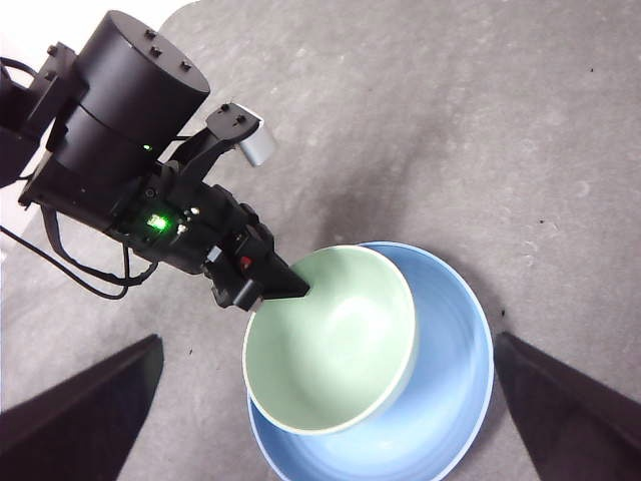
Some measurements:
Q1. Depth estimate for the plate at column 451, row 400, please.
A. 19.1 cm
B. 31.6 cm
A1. B

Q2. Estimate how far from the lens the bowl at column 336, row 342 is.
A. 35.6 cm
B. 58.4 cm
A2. A

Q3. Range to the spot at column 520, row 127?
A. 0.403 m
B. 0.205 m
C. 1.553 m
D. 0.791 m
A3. A

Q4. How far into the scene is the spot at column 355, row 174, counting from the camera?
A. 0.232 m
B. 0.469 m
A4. B

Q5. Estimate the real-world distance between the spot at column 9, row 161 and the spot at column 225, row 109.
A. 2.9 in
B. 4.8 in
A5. B

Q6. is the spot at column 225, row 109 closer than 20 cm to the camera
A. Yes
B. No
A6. B

